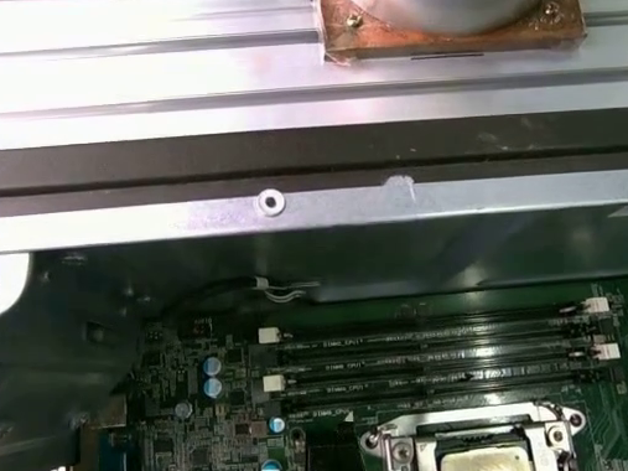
(1) How far would I have to move to get from the point at (507, 109) to the spot seen at (466, 428) in a straight line? Report lengths in inches. A rough figure will do. Format: JSON
Solution: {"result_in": 7}
(2) Where along the depth axis is the point at (297, 122), counting from the camera? Report lengths in inches. A rough figure will do. Format: JSON
Solution: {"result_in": 11}
(3) So how far away from us is the spot seen at (466, 428) in this picture? Report lengths in inches. A rough figure will do. Format: JSON
Solution: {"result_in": 8}
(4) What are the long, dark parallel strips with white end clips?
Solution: Memory module slots.
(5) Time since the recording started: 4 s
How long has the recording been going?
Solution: 4 seconds.
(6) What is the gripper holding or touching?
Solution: Nothing that can be seen.
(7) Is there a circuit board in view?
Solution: Yes, a green circuit board is at the bottom.
(8) What distance separates the point at (507, 109) from the camera? Report lengths in inches. A rough figure will do. Format: JSON
Solution: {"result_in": 11}
